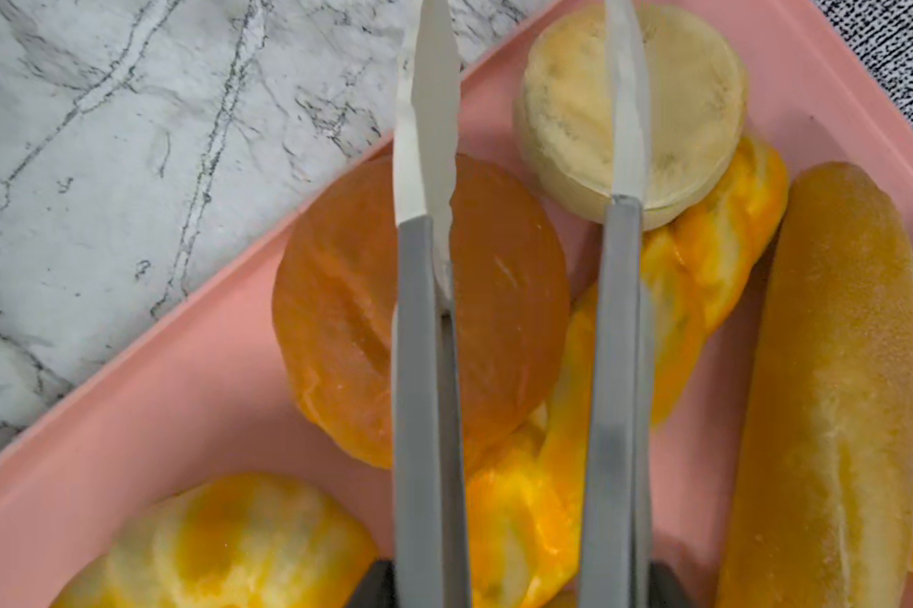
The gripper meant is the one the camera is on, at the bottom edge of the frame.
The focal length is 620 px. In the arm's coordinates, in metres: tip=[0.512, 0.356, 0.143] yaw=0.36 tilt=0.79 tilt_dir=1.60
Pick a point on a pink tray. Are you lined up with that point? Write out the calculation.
Pink tray: pixel (180, 415)
Spot straight below the gripper: (519, 600)
Error right in the picture: about -0.070 m
Error up in the picture: about 0.027 m
Picture right, in the arm's axes = (cos(yaw), sin(yaw)) = (cos(0.36), sin(0.36)) = (0.936, 0.352)
Picture up, in the arm's axes = (-sin(yaw), cos(yaw)) = (-0.352, 0.936)
Move = error right * picture right + error up * picture up = -0.070 * (0.936, 0.352) + 0.027 * (-0.352, 0.936) = (-0.075, 0.001) m
Target = tip + move = (0.512, 0.356) + (-0.075, 0.001) = (0.437, 0.357) m
Distance to move = sqrt((-0.075)^2 + 0.001^2) = 0.075 m
Lined up (within 0.02 m)? 0.075 >= 0.02, so no
